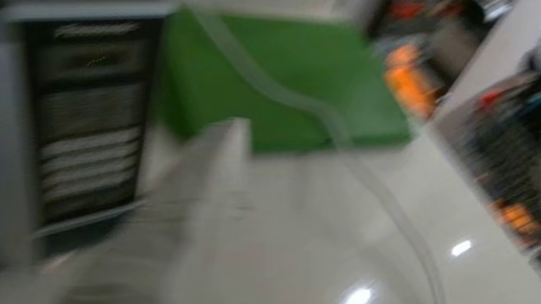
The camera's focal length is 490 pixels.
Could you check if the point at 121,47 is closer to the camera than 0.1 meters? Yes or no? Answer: no
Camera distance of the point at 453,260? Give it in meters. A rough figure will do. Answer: 0.63 meters
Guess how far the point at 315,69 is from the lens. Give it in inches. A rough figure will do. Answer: 31 inches
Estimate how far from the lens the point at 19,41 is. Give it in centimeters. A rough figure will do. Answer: 33 centimeters
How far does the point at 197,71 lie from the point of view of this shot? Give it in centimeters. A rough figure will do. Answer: 71 centimeters
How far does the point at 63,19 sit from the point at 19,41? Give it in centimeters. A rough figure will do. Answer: 3 centimeters
